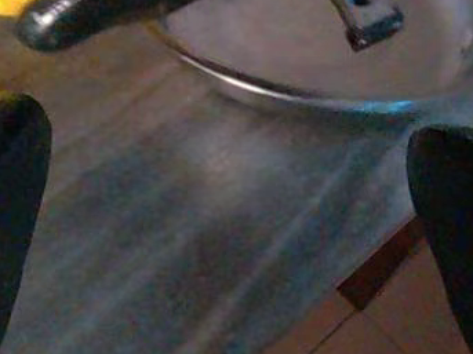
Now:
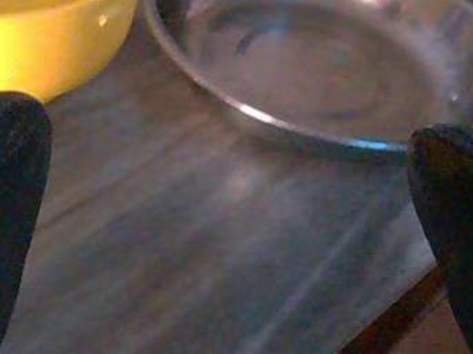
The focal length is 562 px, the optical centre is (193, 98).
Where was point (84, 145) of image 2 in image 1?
[50, 99]
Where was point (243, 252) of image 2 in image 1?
[219, 205]
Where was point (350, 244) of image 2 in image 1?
[333, 191]
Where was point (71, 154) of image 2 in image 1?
hidden
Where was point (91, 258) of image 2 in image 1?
[58, 218]
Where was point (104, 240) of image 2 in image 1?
[71, 199]
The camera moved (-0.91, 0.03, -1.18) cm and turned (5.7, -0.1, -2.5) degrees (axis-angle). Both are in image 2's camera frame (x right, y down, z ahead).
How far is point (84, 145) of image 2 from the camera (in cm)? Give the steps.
Same point in image 1: (50, 99)
Lens distortion: small
With the camera's turn undone = (50, 99) rotated by (-5.7, 0.1, 2.5) degrees = (49, 149)
Disparity in x = 49 - 84 = -35 px
Pixels from centre = 49 - 193 = -144 px
Depth = (focal length * move right - pixels from centre * move ahead) / disparity = (562 * (-0.91) - (-144) * (-1.18)) / (-35) = (-511.42 - 169.92) / (-35) = -681.34 / (-35) = 19.5 cm
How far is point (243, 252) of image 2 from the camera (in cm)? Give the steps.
Same point in image 1: (219, 205)
Lens distortion: small
With the camera's turn undone = (219, 205) rotated by (-5.7, 0.1, 2.5) degrees = (215, 265)
Disparity in x = 215 - 243 = -28 px
Pixels from centre = 215 - 193 = 22 px
Depth = (focal length * move right - pixels from centre * move ahead) / disparity = (562 * (-0.91) - 22 * (-1.18)) / (-28) = (-511.42 - (-25.96)) / (-28) = -485.46 / (-28) = 17.3 cm
